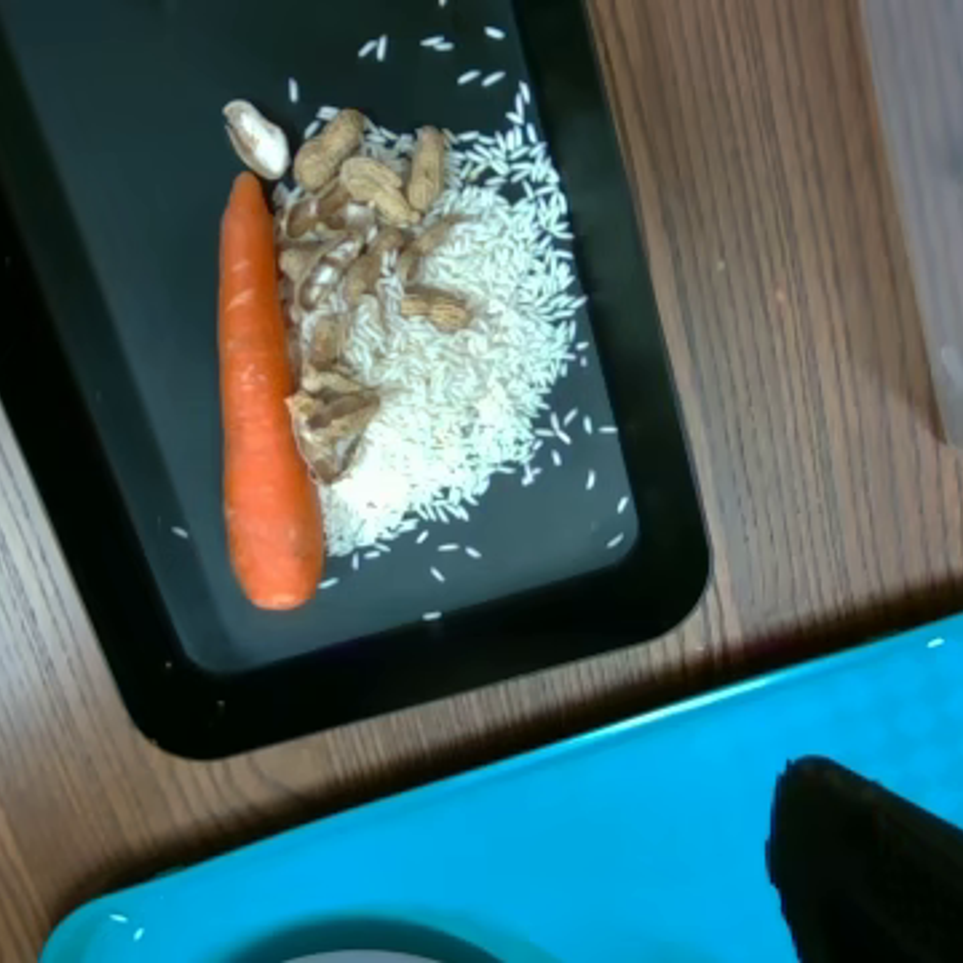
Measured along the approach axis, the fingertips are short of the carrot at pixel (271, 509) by 16.6cm.
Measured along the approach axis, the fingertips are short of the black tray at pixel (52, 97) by 22.1cm.
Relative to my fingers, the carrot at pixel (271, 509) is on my left.
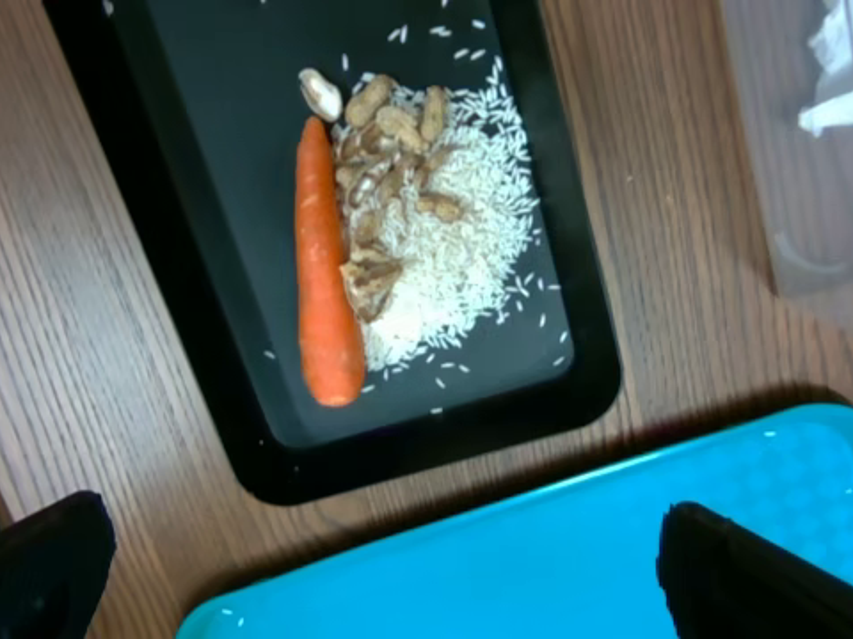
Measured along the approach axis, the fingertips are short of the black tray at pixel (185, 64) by 22.2cm.
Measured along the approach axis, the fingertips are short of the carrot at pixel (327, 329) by 16.8cm.
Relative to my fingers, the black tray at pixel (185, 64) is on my left.
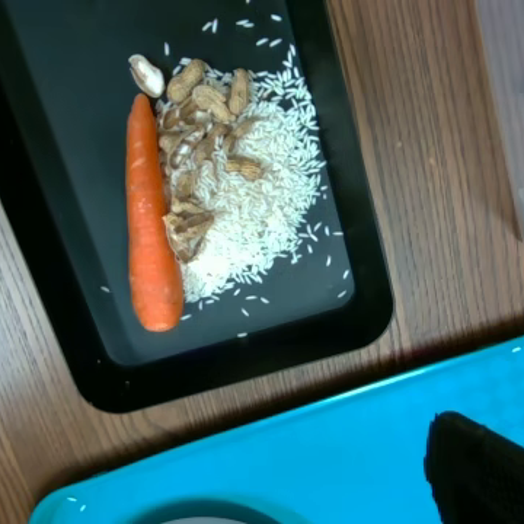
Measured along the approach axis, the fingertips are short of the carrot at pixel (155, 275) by 16.7cm.
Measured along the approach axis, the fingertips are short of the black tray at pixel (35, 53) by 22.1cm.
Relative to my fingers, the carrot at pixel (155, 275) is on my left.
